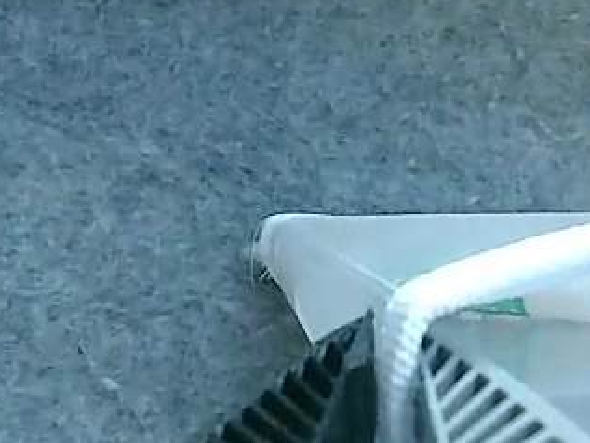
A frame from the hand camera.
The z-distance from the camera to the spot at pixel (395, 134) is 341 millimetres.
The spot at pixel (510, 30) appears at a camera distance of 356 millimetres.
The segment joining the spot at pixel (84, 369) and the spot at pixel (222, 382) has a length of 48 millimetres.
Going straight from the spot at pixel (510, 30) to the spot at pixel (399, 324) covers 263 millimetres.
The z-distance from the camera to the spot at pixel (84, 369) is 312 millimetres.
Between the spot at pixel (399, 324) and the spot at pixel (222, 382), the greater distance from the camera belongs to the spot at pixel (222, 382).
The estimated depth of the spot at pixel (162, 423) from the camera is 308 millimetres.
